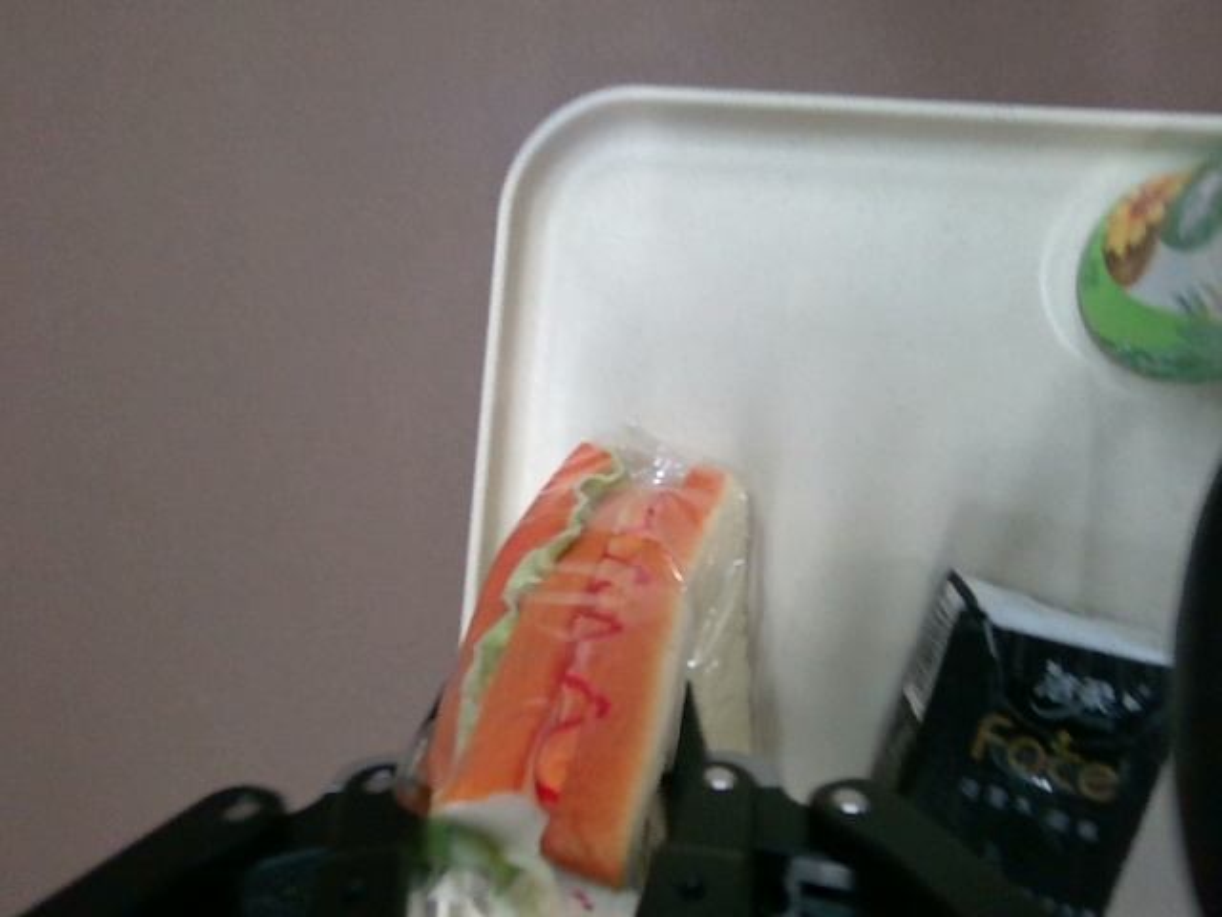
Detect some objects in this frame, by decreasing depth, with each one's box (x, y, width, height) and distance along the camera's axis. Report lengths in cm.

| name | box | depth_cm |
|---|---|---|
| white plastic tray | [466, 88, 756, 711] | 19.0 |
| black tissue packet | [874, 573, 298, 344] | 16.3 |
| green round container | [1079, 159, 143, 223] | 15.3 |

